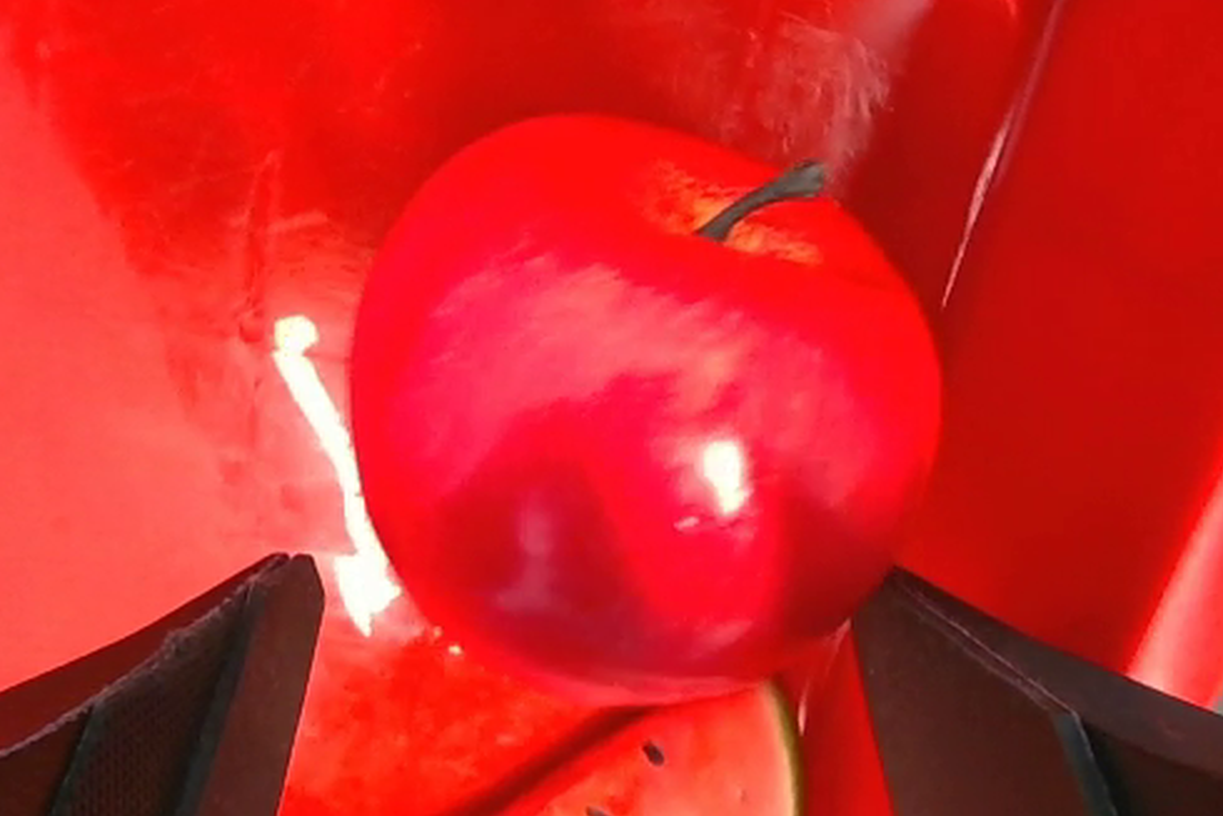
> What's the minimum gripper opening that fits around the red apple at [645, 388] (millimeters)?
78 mm
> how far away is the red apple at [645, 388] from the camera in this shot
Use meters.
0.116 m
